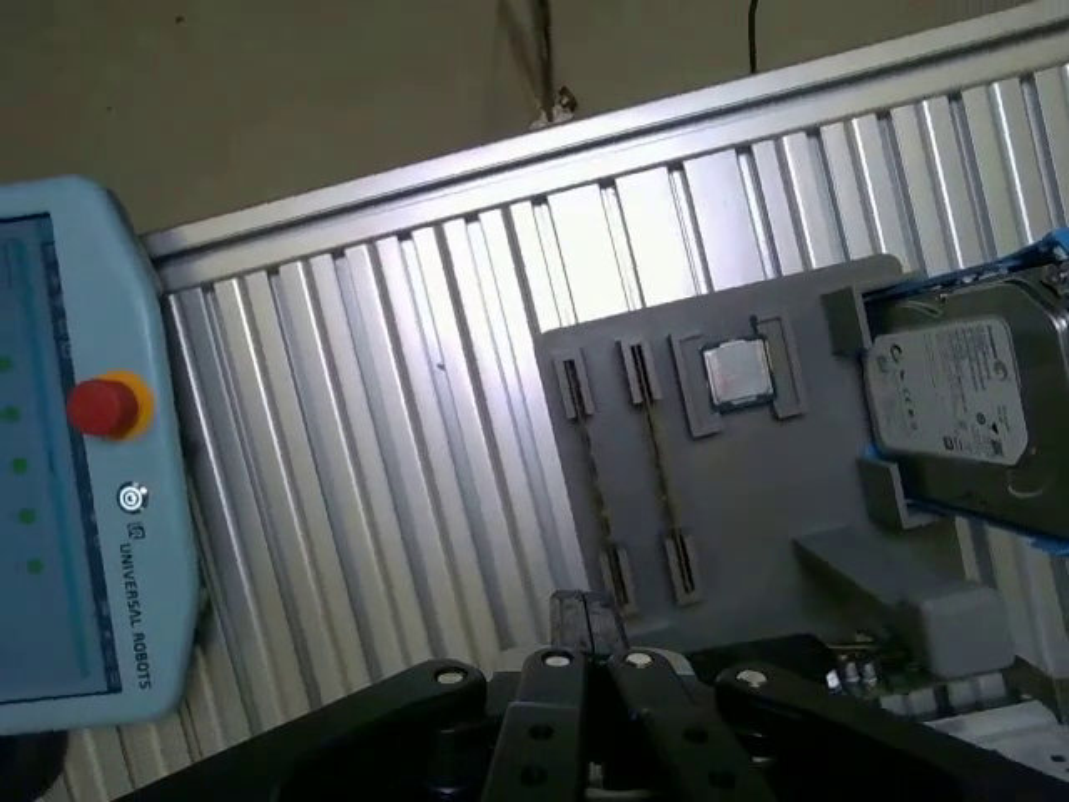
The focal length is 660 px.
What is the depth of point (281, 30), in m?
1.171
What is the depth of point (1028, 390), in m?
0.239
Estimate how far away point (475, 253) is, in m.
0.377
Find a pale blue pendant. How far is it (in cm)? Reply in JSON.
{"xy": [67, 585], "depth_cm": 35.6}
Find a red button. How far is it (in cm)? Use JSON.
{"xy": [109, 408], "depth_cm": 32.5}
